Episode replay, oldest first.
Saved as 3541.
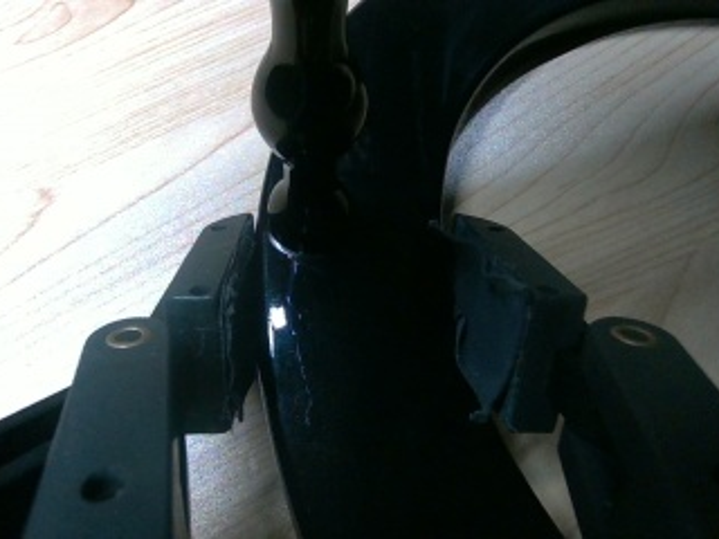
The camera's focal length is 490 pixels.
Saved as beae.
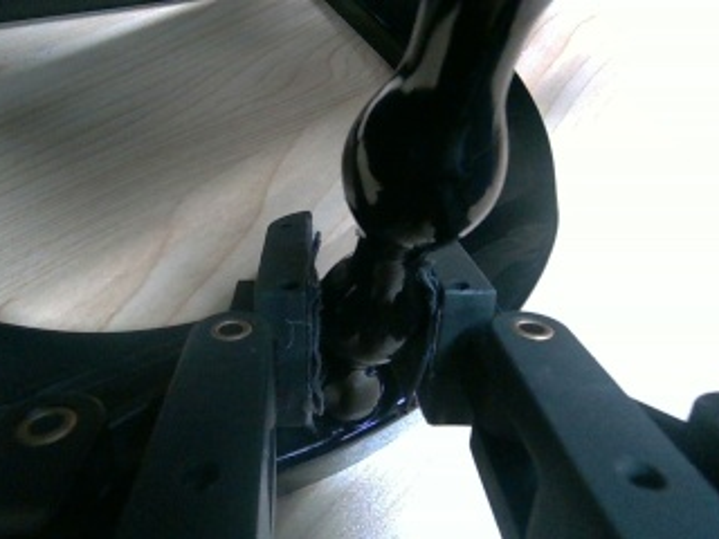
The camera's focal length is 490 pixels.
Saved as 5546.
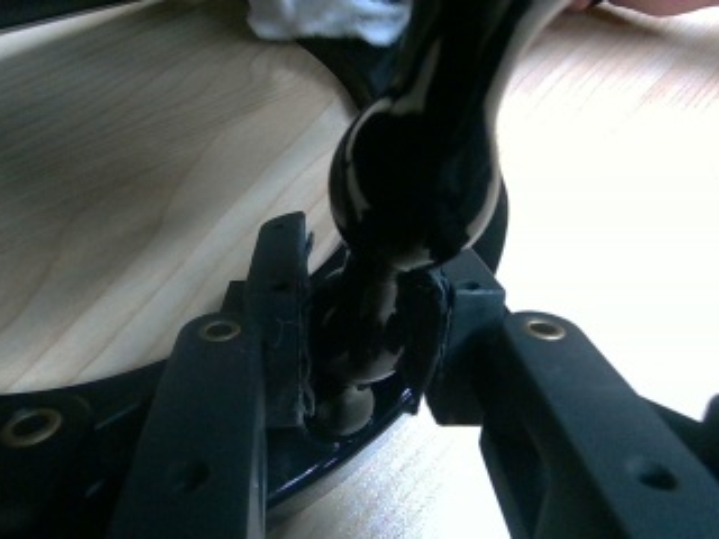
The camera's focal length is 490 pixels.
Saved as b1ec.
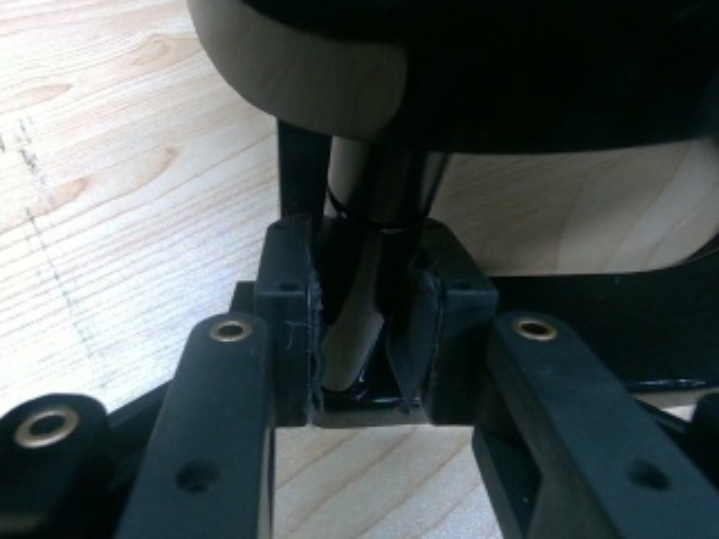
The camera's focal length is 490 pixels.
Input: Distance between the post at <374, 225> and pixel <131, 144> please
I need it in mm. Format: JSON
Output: {"answer_mm": 134}
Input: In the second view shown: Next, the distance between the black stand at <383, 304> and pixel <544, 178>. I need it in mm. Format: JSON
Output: {"answer_mm": 114}
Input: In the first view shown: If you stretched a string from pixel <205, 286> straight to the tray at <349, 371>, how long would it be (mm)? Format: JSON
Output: {"answer_mm": 32}
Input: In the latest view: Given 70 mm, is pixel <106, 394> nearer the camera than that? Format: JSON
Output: {"answer": false}
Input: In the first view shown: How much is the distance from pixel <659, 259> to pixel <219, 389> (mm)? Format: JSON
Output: {"answer_mm": 108}
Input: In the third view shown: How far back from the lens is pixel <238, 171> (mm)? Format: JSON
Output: {"answer_mm": 157}
